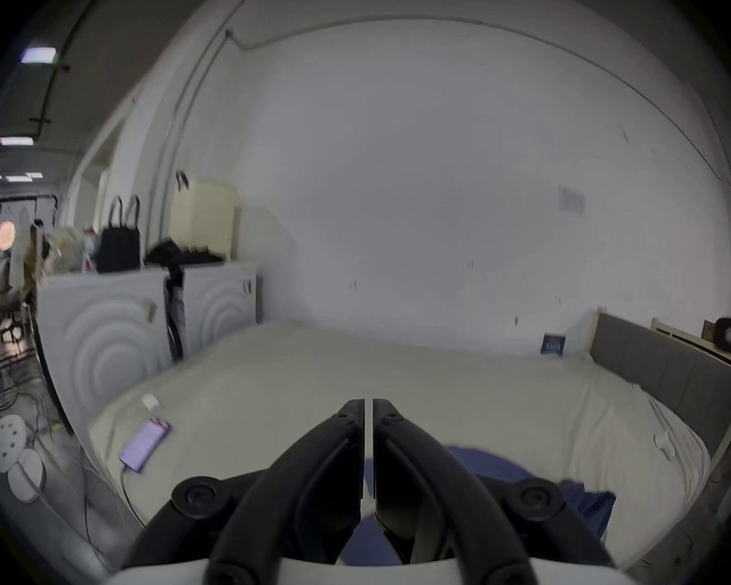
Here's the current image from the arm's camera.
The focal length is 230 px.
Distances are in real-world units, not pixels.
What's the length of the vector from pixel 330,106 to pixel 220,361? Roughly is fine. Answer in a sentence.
My estimate is 1.65m.

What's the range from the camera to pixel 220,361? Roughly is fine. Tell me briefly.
0.74m or so.

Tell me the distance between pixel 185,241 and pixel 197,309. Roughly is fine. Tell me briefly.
Around 0.45m.

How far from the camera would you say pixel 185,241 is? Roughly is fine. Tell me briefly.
Looks like 1.04m.

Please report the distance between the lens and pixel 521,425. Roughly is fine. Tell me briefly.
About 0.52m.

